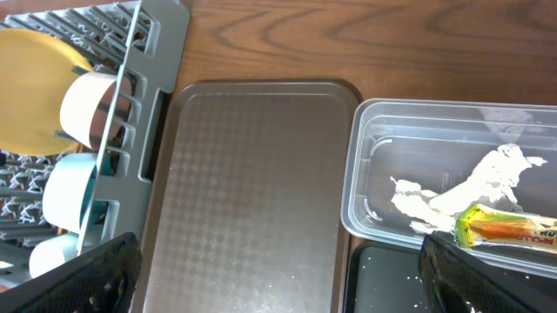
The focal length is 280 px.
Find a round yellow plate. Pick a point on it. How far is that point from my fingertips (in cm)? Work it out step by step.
Where the fingertips would meet: at (275, 259), depth ≈ 9.5 cm
Round yellow plate: at (39, 59), depth ≈ 41.5 cm
Forward = object depth − fingertip depth = 41.5 − 9.5 = 32.0 cm
Right of the fingertips ≈ -35.1 cm
Down from the fingertips ≈ -17.7 cm
Straight-line distance = √(forward² + right² + down²) = √(32.0² + (-35.1)² + (-17.7)²) = 50.7 cm
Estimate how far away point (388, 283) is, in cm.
32.3
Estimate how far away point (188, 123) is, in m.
0.45
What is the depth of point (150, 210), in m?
0.44
